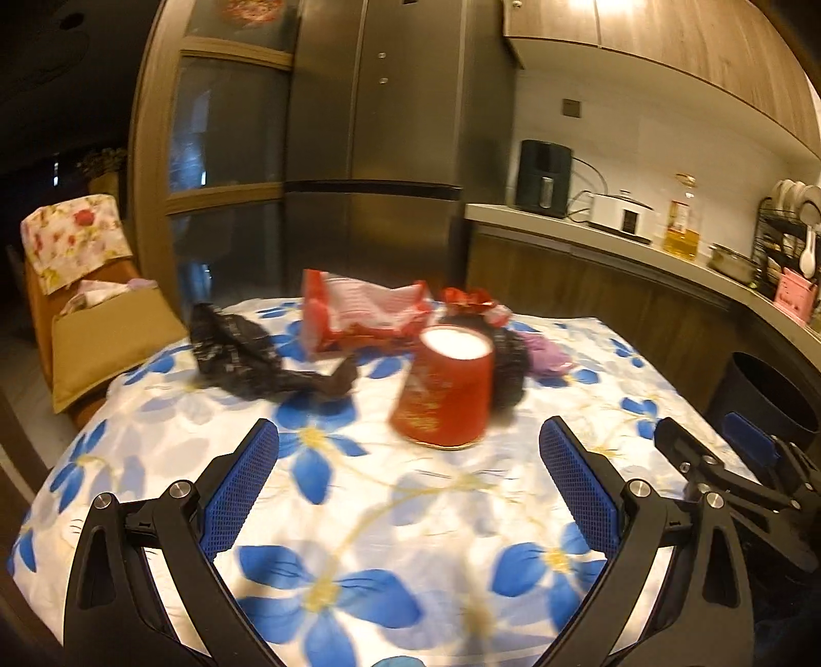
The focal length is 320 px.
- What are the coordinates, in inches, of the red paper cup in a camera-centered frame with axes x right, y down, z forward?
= 1.0, 2.0, 9.0
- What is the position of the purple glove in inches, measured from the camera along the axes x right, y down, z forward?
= 6.2, 1.1, 13.1
